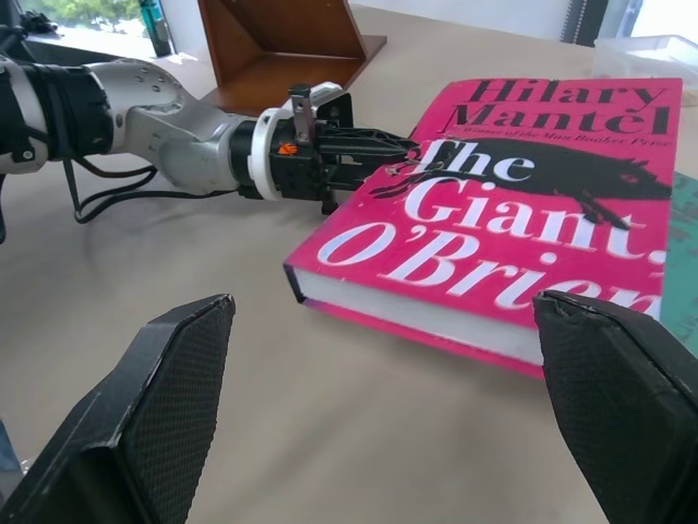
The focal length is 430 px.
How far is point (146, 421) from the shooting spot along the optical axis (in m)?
0.061

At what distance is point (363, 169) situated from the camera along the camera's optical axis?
0.279 meters

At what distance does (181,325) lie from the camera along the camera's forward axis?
0.249 ft

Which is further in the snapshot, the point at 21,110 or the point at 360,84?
the point at 360,84

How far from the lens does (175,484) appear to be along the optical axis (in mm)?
68

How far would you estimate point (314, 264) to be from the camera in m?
0.202

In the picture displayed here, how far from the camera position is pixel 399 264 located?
0.192m

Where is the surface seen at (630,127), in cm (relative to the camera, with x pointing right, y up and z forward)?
(15.9, 7.5, 23.3)

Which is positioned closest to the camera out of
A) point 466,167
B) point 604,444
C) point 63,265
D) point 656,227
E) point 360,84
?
point 604,444

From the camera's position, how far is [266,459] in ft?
0.662

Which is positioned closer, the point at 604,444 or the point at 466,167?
the point at 604,444

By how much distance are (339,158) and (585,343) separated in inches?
8.91

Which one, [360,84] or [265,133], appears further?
[360,84]

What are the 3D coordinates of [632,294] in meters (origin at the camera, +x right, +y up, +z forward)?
(0.112, -0.012, 0.164)

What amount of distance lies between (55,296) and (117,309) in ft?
0.178

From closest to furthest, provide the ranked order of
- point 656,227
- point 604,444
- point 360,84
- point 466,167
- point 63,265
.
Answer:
1. point 604,444
2. point 656,227
3. point 466,167
4. point 63,265
5. point 360,84

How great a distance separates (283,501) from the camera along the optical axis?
18.8cm

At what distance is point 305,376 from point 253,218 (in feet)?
0.505

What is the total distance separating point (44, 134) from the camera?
0.876ft

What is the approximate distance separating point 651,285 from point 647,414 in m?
0.129

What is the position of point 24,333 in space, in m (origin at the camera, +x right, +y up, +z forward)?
(-0.207, -0.046, 0.277)

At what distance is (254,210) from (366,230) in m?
0.160

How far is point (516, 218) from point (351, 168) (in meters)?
0.118
